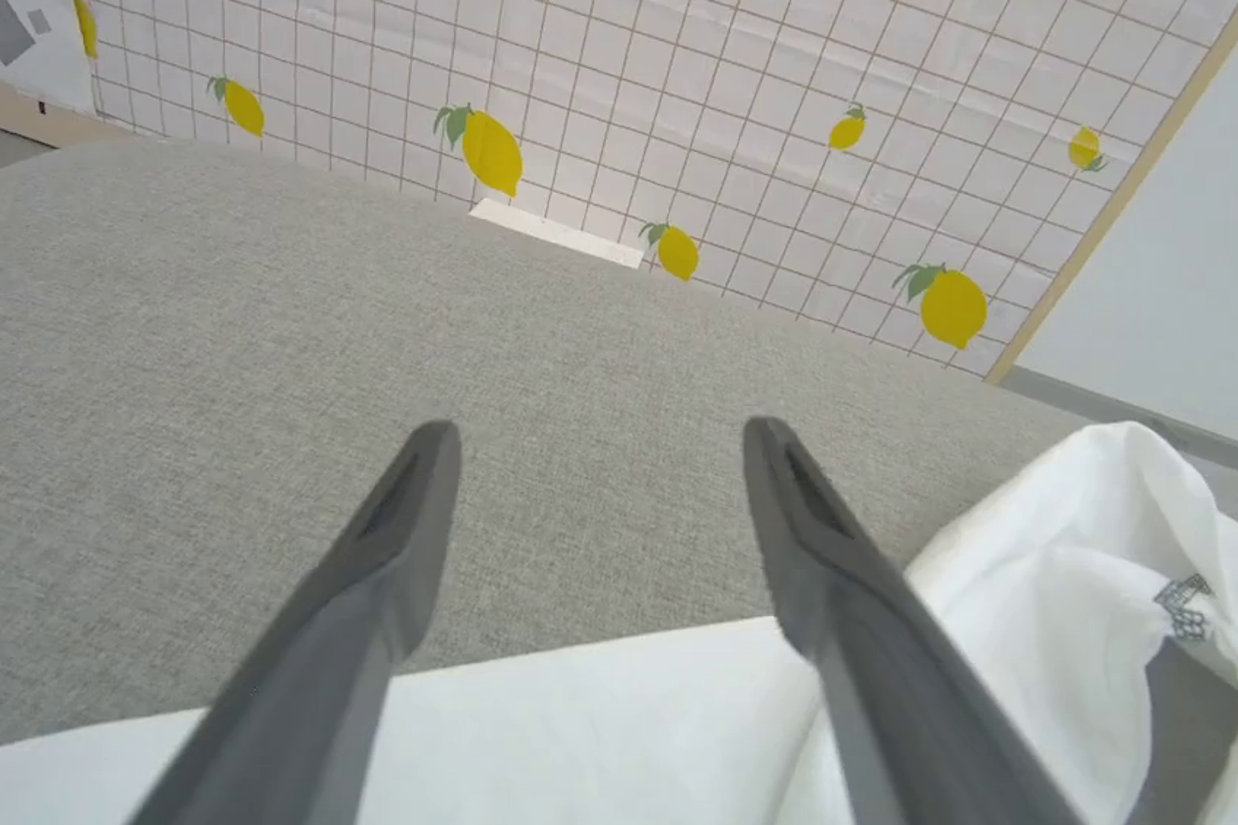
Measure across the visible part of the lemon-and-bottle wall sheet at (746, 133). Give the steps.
True size ≈ 121.4 cm
Opposite edges: (152, 133), (1152, 133)
Size in pixels = 1152 - 152 = 1000 px
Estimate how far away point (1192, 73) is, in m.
0.67
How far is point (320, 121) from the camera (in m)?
0.92
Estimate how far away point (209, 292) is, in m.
0.29
